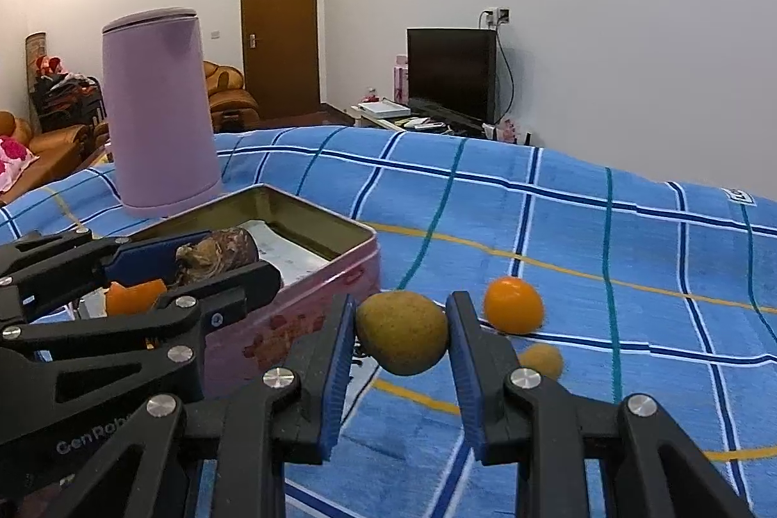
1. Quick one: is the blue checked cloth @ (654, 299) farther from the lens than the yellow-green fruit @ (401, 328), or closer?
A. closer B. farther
B.
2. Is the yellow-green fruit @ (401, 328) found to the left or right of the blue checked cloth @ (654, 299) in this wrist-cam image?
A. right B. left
B.
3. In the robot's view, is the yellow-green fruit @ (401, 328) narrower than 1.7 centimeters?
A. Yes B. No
B.
